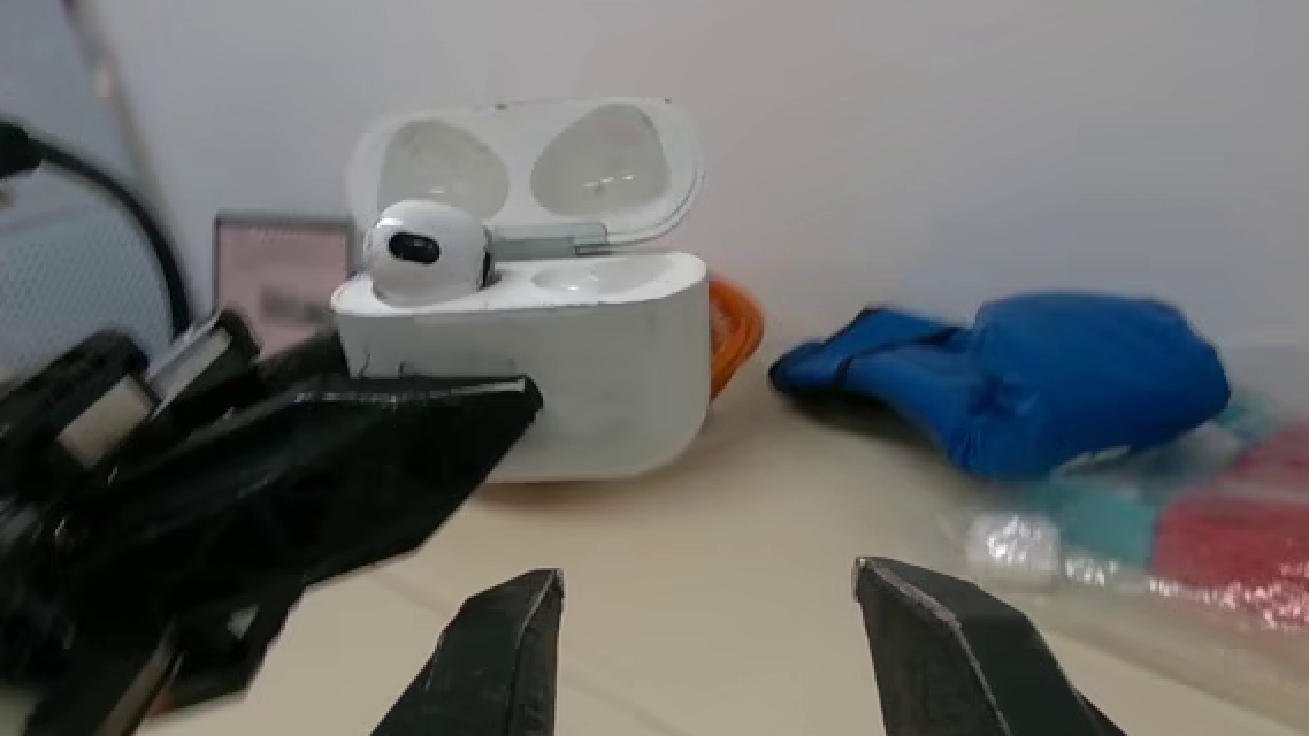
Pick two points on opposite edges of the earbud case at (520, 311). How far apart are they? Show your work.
Physical span ≈ 6.2 cm
Endpoints: (509, 104), (529, 478)
Span in pixels = √((529 - 509)² + (478 - 104)²) = 375 px
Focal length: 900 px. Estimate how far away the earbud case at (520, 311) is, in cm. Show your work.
Depth = focal length × physical span / span in pixels = 900 × 6.2 / 375 = 14.9 cm
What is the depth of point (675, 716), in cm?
41.6
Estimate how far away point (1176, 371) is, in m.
0.494
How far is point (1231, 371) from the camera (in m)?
0.550
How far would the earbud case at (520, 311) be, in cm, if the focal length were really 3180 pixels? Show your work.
Depth = focal length × physical span / span in pixels = 3180 × 6.2 / 375 = 52.6 cm
